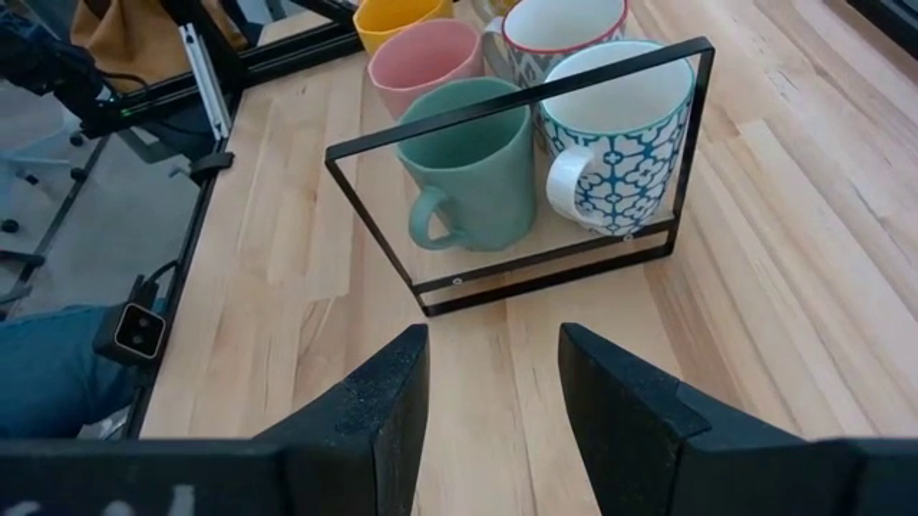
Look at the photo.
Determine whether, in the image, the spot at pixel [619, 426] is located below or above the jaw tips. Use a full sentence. In the image, the spot at pixel [619, 426] is below the jaw tips.
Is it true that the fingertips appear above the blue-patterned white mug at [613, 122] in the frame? No.
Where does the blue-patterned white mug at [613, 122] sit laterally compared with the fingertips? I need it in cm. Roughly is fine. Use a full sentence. In the left-right direction, the blue-patterned white mug at [613, 122] is displaced from the claw by 7 cm to the right.
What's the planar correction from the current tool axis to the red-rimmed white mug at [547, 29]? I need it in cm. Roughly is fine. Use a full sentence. The in-plane displacement from the gripper axis to the red-rimmed white mug at [547, 29] amounts to 6 cm to the right and 10 cm up.
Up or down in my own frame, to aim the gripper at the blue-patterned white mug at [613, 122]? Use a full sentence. In the tool frame, pointing straight at the blue-patterned white mug at [613, 122] requires the gripper to move up.
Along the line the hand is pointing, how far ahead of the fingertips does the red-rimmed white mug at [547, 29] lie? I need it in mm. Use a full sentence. The red-rimmed white mug at [547, 29] lies ahead of the gripper tips, along the gripper axis, by 301 mm.
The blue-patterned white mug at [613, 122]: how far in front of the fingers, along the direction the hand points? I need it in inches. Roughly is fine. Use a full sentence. Projected onto the approach axis, the distance from the fingertips to the blue-patterned white mug at [613, 122] comes to 6 in.
